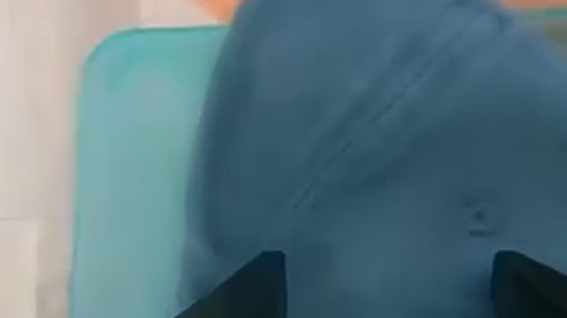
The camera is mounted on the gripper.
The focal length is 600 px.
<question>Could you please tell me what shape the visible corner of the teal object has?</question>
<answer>The visible corner of the teal object is rounded.</answer>
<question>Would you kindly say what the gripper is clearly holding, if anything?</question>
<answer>Nothing is clearly held.</answer>
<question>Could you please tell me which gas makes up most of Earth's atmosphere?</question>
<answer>Nitrogen</answer>
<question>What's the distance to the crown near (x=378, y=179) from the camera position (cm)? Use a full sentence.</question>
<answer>The depth of the crown near (x=378, y=179) is 14.1 centimeters.</answer>
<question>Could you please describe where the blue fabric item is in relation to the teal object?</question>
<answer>The blue fabric item is on top of the teal object.</answer>
